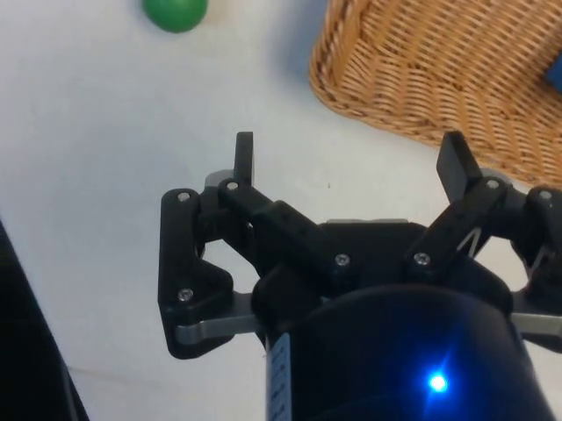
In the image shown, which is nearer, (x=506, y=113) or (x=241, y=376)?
(x=506, y=113)

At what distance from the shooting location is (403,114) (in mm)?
376

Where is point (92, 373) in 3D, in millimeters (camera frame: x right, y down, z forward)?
(-222, 179, 627)

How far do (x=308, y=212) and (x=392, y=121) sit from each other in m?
0.146

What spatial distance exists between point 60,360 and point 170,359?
0.406ft

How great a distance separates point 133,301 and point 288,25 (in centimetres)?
32.3

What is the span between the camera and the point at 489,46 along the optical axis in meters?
0.389

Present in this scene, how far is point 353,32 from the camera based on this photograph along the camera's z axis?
0.357 metres

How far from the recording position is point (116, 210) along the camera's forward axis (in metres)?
0.480

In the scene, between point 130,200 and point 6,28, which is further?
point 130,200

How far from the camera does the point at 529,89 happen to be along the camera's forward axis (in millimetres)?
415

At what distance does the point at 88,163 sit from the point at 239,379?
0.335 m

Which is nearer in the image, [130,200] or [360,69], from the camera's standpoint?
[360,69]

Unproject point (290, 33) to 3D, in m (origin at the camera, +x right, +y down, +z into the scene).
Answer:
(0.005, -0.135, 0.388)

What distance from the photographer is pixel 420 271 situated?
0.130 m

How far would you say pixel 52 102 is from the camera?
1.351 feet

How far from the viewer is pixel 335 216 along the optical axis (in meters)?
0.498
